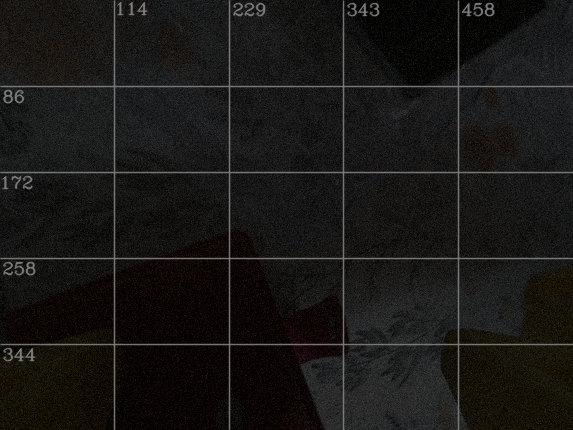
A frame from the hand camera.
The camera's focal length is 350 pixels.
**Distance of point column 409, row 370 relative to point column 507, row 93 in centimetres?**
roughly 23.9 cm

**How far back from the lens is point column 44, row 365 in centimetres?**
roughly 7.1 cm

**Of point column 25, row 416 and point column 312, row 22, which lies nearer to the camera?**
point column 25, row 416

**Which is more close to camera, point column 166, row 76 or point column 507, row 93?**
point column 166, row 76

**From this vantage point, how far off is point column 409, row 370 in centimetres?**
roughly 18.4 cm

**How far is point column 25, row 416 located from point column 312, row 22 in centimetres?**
roughly 20.1 cm

